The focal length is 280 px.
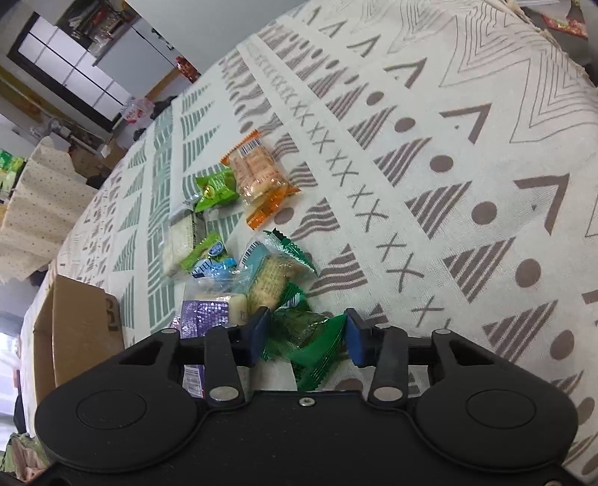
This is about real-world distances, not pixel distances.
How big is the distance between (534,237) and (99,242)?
0.614 metres

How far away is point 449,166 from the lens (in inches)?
6.23

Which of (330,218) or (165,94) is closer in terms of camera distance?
(330,218)

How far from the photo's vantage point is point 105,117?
231.6cm

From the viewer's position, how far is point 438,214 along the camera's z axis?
0.152 m

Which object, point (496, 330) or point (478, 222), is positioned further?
point (478, 222)

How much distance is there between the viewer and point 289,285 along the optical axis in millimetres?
168

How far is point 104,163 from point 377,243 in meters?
2.169

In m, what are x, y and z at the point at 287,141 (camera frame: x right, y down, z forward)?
(-0.018, -0.097, 0.247)

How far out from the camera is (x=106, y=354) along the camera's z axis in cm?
22.4

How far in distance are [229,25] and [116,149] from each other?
48.74 inches

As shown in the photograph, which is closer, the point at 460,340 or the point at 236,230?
the point at 460,340

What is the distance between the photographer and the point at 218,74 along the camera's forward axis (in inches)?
15.85

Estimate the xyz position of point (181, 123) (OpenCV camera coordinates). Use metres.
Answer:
(-0.206, -0.201, 0.395)

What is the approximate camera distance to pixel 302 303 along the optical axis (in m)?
0.163

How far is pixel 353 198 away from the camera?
0.621 ft

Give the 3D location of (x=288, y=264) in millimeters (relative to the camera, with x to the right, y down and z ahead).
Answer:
(-11, 11, 169)

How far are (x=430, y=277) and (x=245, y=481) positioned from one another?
0.448 ft

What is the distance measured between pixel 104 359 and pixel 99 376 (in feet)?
0.802

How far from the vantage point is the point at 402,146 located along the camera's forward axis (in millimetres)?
182

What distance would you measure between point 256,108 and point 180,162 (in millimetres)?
129

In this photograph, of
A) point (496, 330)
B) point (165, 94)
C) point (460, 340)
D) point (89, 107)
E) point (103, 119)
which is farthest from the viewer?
point (103, 119)

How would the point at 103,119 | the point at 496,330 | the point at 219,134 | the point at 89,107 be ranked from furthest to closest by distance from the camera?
the point at 103,119 > the point at 89,107 > the point at 219,134 > the point at 496,330
